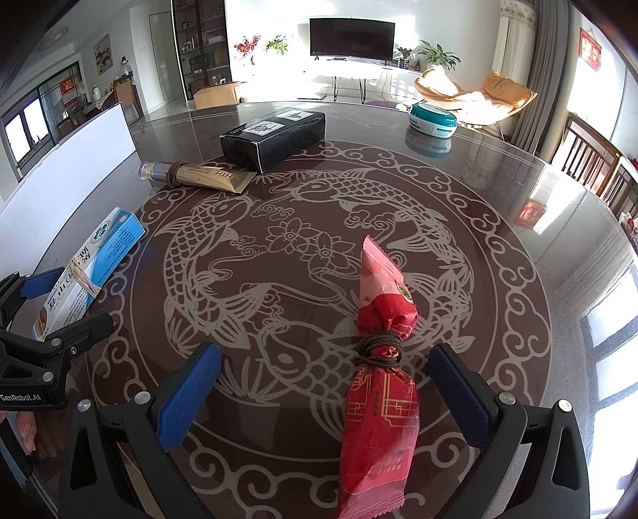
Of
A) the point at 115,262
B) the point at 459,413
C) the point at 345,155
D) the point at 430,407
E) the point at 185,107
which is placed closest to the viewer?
the point at 459,413

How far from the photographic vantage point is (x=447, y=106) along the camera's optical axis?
1.160 m

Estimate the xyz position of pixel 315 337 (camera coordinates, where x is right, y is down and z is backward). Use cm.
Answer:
(-0.4, 3.2, -12.2)

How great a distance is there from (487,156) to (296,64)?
2.656 meters

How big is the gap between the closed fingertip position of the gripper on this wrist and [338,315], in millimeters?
16

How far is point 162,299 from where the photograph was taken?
0.133 m

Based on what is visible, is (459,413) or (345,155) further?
(345,155)

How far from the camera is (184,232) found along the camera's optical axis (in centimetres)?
16.8

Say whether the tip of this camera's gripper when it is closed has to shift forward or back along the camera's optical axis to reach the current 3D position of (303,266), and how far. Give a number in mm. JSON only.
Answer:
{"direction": "forward", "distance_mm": 19}

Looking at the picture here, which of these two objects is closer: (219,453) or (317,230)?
(219,453)

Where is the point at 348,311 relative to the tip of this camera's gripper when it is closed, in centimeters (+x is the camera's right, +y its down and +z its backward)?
(1.2, -1.6, -0.2)

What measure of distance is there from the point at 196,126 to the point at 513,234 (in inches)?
18.77

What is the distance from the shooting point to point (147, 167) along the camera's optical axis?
196 mm

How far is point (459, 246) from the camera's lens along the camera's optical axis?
0.160 meters

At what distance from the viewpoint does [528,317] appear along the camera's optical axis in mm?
124

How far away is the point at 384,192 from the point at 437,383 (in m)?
0.154

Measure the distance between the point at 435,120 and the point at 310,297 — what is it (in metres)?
0.303

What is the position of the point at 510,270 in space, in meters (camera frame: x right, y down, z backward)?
(0.142, -0.003, -0.148)

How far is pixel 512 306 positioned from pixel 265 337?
0.521ft

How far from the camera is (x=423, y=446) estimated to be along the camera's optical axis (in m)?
0.087

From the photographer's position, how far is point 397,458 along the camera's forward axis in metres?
0.069

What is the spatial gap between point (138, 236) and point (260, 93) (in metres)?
2.928

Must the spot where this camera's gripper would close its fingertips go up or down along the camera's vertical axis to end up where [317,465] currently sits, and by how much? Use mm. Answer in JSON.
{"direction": "down", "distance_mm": 48}

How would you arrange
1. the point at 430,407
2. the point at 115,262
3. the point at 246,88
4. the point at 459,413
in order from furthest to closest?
the point at 246,88
the point at 115,262
the point at 430,407
the point at 459,413

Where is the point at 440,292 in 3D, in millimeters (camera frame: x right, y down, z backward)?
(71, 11, -137)

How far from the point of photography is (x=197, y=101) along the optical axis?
2.113m
